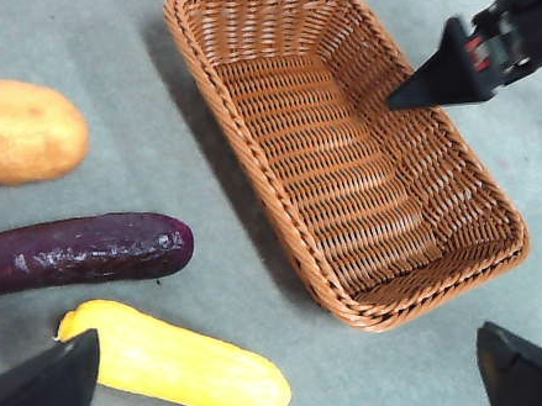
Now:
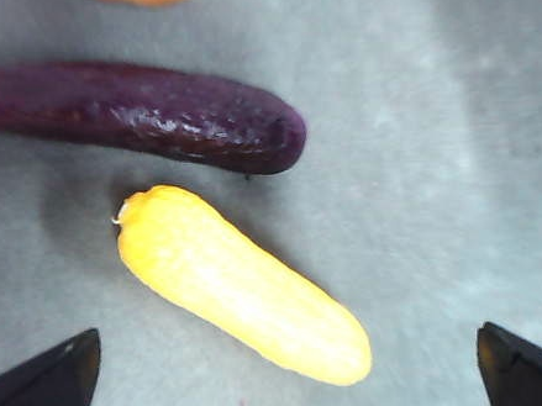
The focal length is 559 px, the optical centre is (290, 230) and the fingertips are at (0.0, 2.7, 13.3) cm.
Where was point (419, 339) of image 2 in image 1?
[333, 368]
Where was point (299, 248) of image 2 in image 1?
[215, 324]
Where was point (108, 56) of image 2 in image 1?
[26, 222]
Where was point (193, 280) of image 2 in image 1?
[124, 363]
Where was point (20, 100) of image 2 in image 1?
out of view
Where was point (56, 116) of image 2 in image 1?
out of view
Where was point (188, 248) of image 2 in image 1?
[114, 339]
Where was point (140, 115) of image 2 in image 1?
[57, 255]
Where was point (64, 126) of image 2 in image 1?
[1, 279]
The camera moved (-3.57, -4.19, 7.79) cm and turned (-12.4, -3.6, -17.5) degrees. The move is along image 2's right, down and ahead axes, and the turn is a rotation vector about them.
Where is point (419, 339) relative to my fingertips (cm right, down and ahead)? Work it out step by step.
In image 1: (333, 368)
Lens distortion: small
Without the rotation = (333, 368) rotated by (12.4, 3.6, 17.5) degrees = (342, 258)
Disparity in y = 258 - 339 = -81 px
Pixels from centre = 258 - 230 = 28 px
Depth = (focal length × move down - pixels from centre × move ahead) / disparity = (559 × (-4.19) - 28 × 7.79) / (-81) = (-2342.21 - 218.12) / (-81) = -2560.33 / (-81) = 31.6 cm
Right of the camera = (x - centre x) × depth / focal length = (419 - 290) × 31.6 / 559 = 7.3 cm
Down from the camera = (y - centre y) × depth / focal length = (339 - 230) × 31.6 / 559 = 6.2 cm
Offset = (right, down, depth) - fingertips = (7.3, 6.2, 31.6) - (0.0, 2.7, 13.3) = (7.3, 3.5, 18.3) cm
Between the fingers? no
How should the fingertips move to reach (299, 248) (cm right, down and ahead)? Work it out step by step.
In image 1: (215, 324)
Lens distortion: small
Without the rotation = (215, 324) rotated by (12.4, 3.6, 17.5) degrees = (244, 183)
Disparity in y = 183 - 248 = -65 px
Pixels from centre = 183 - 230 = -47 px
Depth = (focal length × move down - pixels from centre × move ahead) / disparity = (559 × (-4.19) - (-47) × 7.79) / (-65) = (-2342.21 - (-366.13)) / (-65) = -1976.08 / (-65) = 30.4 cm
Right of the camera = (x - centre x) × depth / focal length = (299 - 290) × 30.4 / 559 = 0.5 cm
Down from the camera = (y - centre y) × depth / focal length = (248 - 230) × 30.4 / 559 = 1.0 cm
Offset = (right, down, depth) - fingertips = (0.5, 1.0, 30.4) - (0.0, 2.7, 13.3) = (0.5, -1.7, 17.1) cm
Between the fingers? no
